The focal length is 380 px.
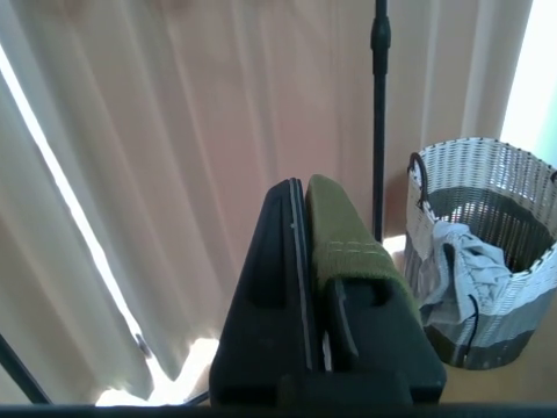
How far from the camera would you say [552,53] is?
1099mm

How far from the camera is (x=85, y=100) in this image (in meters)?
0.593

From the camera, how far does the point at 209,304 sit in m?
0.918

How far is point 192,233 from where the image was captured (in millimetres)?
805

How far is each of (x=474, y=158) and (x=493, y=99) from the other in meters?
0.334

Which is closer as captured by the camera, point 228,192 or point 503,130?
point 228,192

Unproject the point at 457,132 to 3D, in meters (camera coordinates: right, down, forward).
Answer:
(0.560, -0.238, 1.176)

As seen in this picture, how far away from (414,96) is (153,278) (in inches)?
31.33

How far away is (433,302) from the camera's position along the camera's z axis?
64.6cm

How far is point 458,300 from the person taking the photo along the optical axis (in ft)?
1.936

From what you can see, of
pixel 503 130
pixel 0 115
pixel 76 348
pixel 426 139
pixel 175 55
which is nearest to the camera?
pixel 0 115

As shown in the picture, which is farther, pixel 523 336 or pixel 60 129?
pixel 523 336

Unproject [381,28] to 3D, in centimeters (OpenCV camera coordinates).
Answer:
(16.1, -28.4, 59.0)

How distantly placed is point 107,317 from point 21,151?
0.378 metres

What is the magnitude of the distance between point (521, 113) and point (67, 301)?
140.0 centimetres

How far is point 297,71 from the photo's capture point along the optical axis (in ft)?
2.548

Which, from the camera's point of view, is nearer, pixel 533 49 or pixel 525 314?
pixel 525 314

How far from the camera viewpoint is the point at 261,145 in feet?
2.615

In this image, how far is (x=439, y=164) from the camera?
972 millimetres

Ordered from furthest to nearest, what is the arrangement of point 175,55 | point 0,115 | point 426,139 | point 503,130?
point 503,130, point 426,139, point 175,55, point 0,115

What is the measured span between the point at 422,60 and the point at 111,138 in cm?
77.3

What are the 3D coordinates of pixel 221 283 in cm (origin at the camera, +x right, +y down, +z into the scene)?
(-14.0, 18.2, 91.8)

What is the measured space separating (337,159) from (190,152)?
1.228ft
